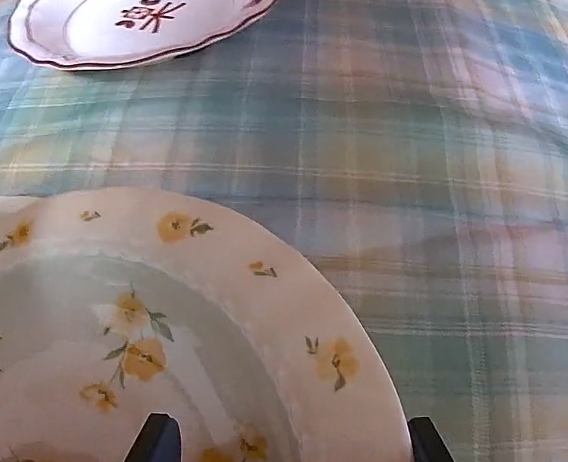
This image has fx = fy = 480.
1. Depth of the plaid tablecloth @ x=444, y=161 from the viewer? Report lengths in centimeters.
The camera is 24.0 centimeters from the plaid tablecloth @ x=444, y=161.
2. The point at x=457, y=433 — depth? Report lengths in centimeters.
About 17.1 centimeters.
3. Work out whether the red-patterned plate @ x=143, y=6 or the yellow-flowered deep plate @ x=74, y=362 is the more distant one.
The red-patterned plate lies farther out.
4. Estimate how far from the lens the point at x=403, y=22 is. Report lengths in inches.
About 12.2 inches.
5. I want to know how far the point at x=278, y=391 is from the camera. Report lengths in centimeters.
Close to 10.8 centimeters.
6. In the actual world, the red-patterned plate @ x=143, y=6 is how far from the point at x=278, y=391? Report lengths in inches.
I get 11.6 inches.
